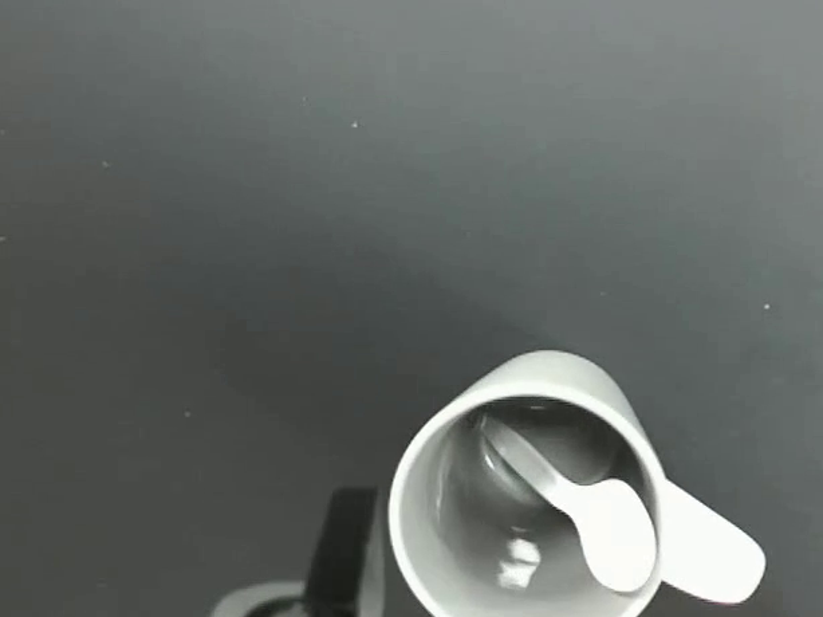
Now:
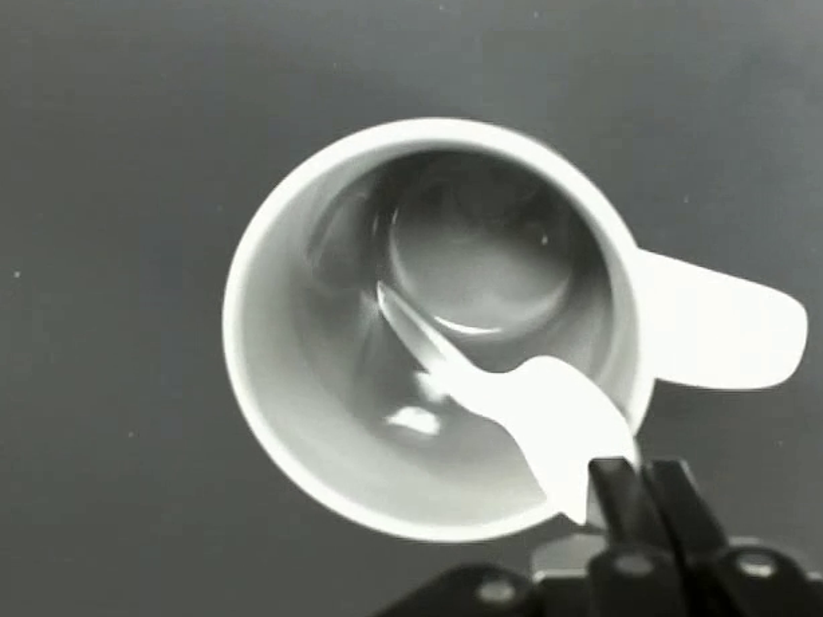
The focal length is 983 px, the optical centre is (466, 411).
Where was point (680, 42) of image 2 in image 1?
[702, 329]
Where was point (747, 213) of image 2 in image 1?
[736, 454]
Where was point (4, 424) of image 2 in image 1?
[151, 523]
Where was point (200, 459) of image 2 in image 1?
[296, 573]
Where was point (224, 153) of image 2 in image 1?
[361, 353]
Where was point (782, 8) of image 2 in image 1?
[776, 318]
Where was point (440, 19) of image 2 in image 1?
[534, 287]
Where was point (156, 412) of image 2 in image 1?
[270, 532]
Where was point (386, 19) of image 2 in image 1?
[495, 281]
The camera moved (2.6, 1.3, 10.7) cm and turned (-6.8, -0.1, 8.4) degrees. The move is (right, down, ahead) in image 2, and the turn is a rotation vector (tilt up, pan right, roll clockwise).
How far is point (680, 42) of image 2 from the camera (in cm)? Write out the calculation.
Same point in image 1: (702, 329)
Lens distortion: small
Without the rotation = (702, 329) rotated by (6.8, 0.1, -8.4) degrees = (685, 175)
Disparity in y = 175 - 42 = 133 px
Pixels from centre = 175 - 411 = -236 px
Depth = (focal length × move down - pixels from centre × move ahead) / disparity = (983 × 1.3 - (-236) × 10.7) / 133 = (1277.9 - (-2525.2)) / 133 = 3803.1 / 133 = 28.6 cm
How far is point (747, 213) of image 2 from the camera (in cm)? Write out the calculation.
Same point in image 1: (736, 454)
Lens distortion: small
Without the rotation = (736, 454) rotated by (6.8, 0.1, -8.4) degrees = (734, 297)
Disparity in y = 297 - 213 = 84 px
Pixels from centre = 297 - 411 = -114 px
Depth = (focal length × move down - pixels from centre × move ahead) / disparity = (983 × 1.3 - (-114) × 10.7) / 84 = (1277.9 - (-1219.8)) / 84 = 2497.7 / 84 = 29.7 cm
